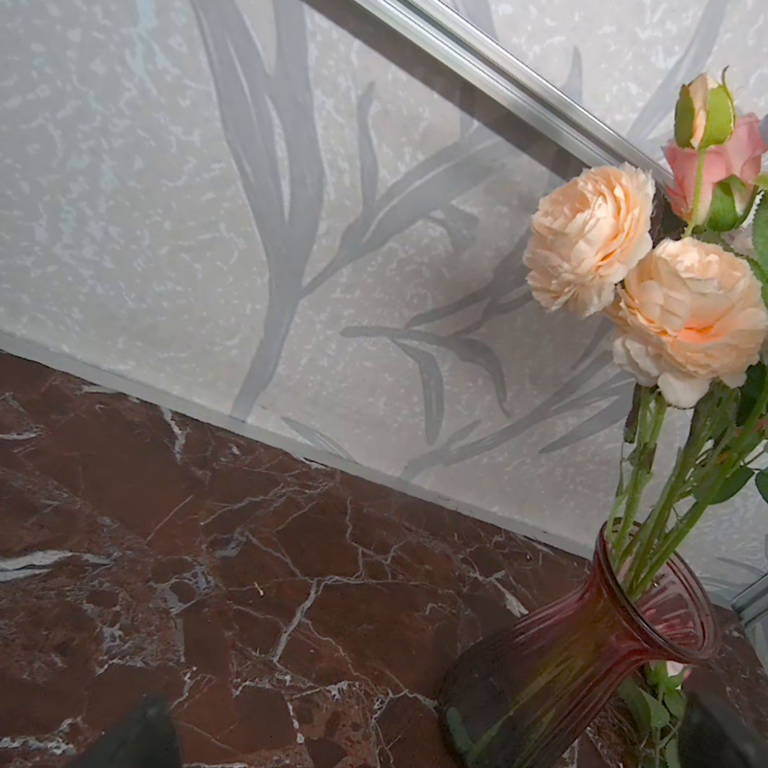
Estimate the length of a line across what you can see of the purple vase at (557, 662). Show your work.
Actual span ≈ 22.7 cm
Opposite edges: (447, 741), (690, 569)
Apparent span = √((690 − 447)² + (741 − 569)²) = 298 px
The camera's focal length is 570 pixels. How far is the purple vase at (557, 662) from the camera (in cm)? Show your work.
Depth = focal length × actual span / apparent span = 570 × 22.7 / 298 = 43.4 cm
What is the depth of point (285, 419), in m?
0.625
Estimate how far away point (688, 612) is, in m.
0.398
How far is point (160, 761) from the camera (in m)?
0.091
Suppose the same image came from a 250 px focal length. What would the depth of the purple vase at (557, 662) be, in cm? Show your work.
Depth = focal length × actual span / apparent span = 250 × 22.7 / 298 = 19.0 cm
